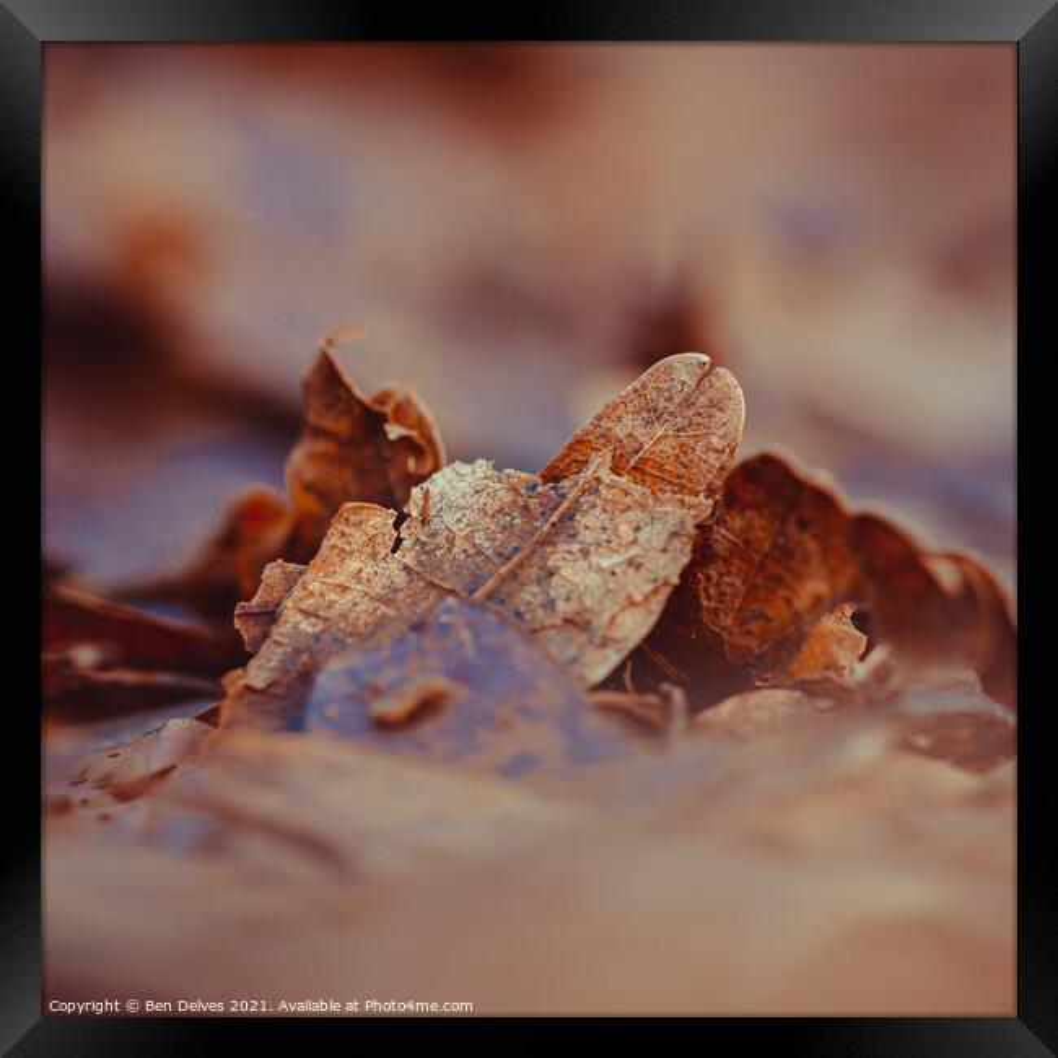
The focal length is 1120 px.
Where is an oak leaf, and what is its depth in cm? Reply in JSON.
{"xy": [494, 557], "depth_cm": 17.3}
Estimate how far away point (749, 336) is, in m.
0.194
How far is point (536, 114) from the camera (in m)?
0.196
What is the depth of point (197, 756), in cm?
17.6
